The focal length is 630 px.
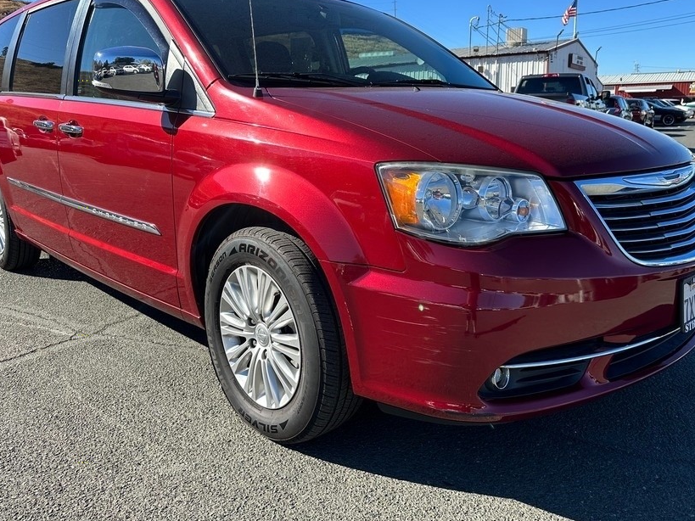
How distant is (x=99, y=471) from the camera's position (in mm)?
2249

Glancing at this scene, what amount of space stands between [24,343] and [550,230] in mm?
2815

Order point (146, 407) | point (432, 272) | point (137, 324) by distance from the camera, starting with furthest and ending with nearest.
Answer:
point (137, 324)
point (146, 407)
point (432, 272)

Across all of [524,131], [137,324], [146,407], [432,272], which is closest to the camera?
[432,272]

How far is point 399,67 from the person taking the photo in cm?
322

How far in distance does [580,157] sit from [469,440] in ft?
3.78

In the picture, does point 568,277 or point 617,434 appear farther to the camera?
point 617,434

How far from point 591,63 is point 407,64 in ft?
187

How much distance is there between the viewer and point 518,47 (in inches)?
1681

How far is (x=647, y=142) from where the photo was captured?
2434mm

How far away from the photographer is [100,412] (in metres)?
2.65

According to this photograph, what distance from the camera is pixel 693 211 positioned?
93.6 inches

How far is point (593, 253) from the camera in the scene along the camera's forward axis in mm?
1944

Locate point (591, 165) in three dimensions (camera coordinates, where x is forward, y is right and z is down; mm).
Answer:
(2066, 806, -313)

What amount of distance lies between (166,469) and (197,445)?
174 mm

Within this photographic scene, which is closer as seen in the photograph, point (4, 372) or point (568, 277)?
point (568, 277)

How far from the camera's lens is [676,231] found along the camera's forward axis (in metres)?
2.23

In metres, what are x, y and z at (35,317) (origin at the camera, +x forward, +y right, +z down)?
(3.75, -1.86, 0.34)

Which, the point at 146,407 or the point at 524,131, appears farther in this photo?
the point at 146,407

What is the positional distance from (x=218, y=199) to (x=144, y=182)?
569 millimetres

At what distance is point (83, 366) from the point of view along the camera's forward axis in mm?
3082

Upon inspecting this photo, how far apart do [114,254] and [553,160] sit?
2164 mm

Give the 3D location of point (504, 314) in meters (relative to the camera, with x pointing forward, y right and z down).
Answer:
(1.84, 0.46, 0.16)
